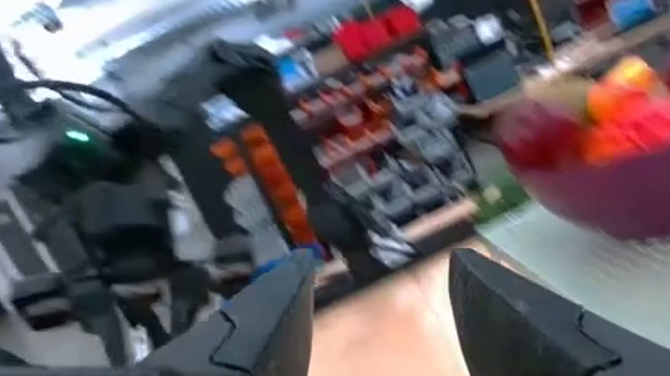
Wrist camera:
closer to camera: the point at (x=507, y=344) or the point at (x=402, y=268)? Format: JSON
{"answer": "point at (x=507, y=344)"}
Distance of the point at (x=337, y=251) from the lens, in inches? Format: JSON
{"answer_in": 32.2}
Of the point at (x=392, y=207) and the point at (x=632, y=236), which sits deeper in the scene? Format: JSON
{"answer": "point at (x=392, y=207)"}
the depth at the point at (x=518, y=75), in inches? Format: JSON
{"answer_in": 93.6}
